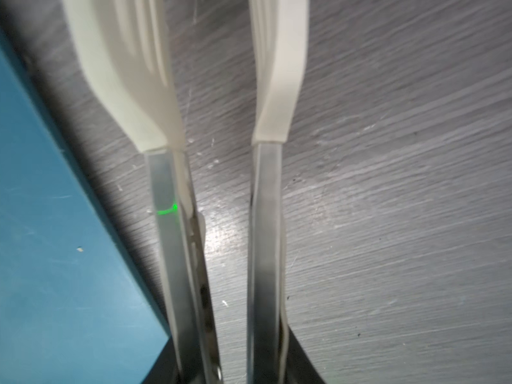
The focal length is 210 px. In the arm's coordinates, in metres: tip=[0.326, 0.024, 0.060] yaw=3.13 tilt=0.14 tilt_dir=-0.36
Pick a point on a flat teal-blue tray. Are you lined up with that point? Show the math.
Flat teal-blue tray: pixel (22, 232)
Going straight down, the gripper lands at: (240, 244)
Gap right in the picture ≈ -0.143 m
Gap up in the picture ≈ 0.005 m
Picture right, in the arm's axes = (cos(yaw), sin(yaw)) = (cos(3.13), sin(3.13)) = (-1.000, 0.012)
Picture up, in the arm's axes = (-sin(yaw), cos(yaw)) = (-0.012, -1.000)
Move = gap right * picture right + gap up * picture up = -0.143 * (-1.000, 0.012) + 0.005 * (-0.012, -1.000) = (0.143, -0.007) m
New position = tip + move = (0.326, 0.024) + (0.143, -0.007) = (0.469, 0.017) m
Length of the move = sqrt(0.143^2 + (-0.007)^2) = 0.143 m
Lined up (within 0.02 m)? 0.143 >= 0.02, so no
